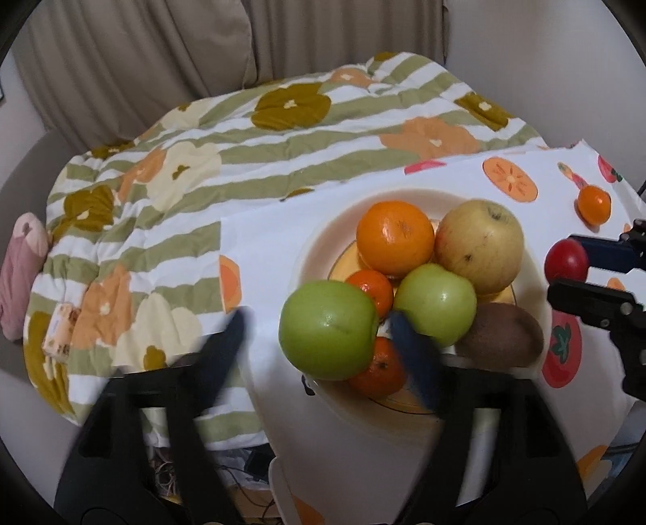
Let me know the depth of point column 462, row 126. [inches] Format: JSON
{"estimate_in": 22.9}
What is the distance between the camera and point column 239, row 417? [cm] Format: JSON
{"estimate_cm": 37.4}
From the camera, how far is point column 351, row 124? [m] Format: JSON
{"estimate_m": 0.639}
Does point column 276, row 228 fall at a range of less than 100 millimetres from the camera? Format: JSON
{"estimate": false}
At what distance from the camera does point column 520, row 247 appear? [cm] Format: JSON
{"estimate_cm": 13.0}
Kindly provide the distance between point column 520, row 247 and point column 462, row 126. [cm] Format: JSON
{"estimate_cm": 64.1}
